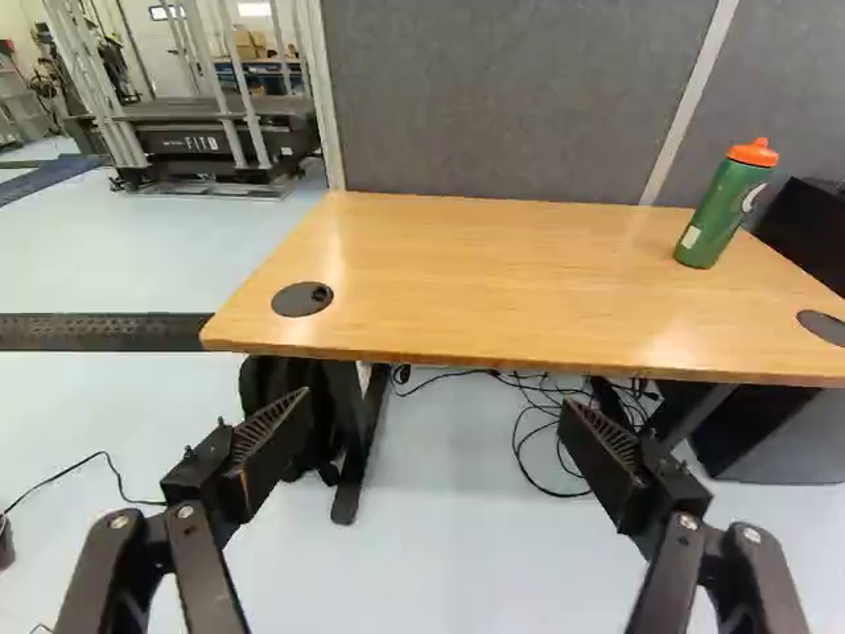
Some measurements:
Any idea how wide the bottle near x=743, y=172 is, in cm?
Answer: approx. 6.7 centimetres
Estimate the camera's range to the black disc near x=304, y=297. I need it in cm.
Answer: approx. 49.3 centimetres
Any idea how far the black disc near x=304, y=297 is from the bottle near x=743, y=172, in cm?
Answer: approx. 72.3 centimetres
